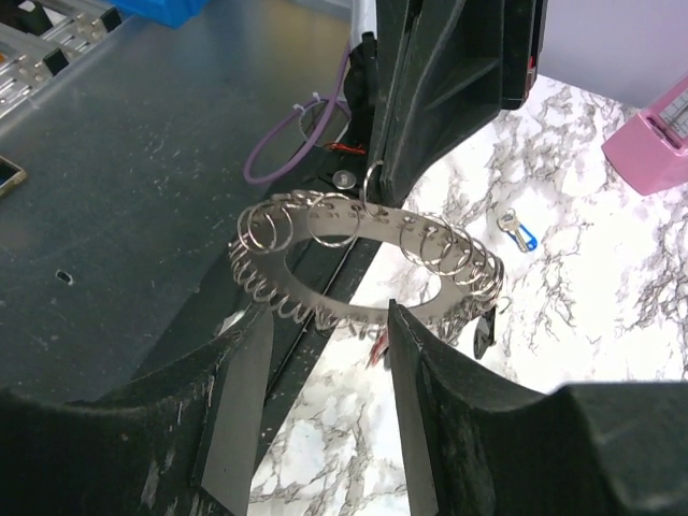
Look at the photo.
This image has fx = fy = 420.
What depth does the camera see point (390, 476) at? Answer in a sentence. In this image, the depth of point (390, 476) is roughly 37.9 centimeters.
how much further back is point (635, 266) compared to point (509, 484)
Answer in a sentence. Seen from the camera, point (635, 266) lies further off than point (509, 484) by about 44.2 centimeters.
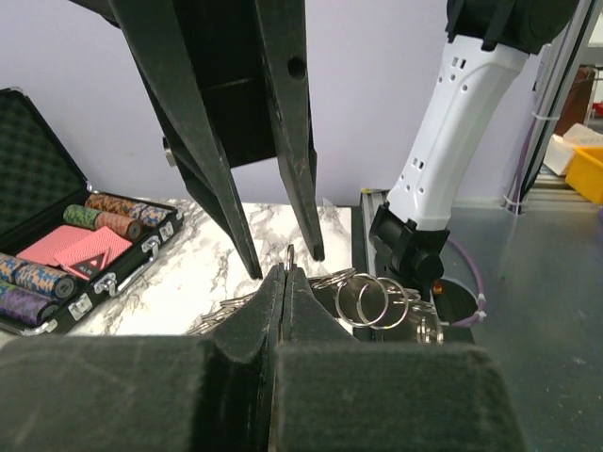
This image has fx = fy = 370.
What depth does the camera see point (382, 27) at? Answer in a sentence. In this image, the depth of point (382, 27) is roughly 58.7 centimeters.
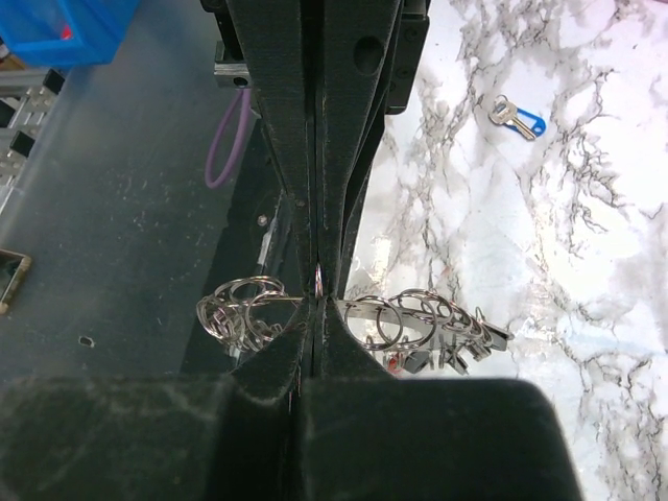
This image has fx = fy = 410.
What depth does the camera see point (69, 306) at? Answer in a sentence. In this image, the depth of point (69, 306) is roughly 48.6 centimeters.
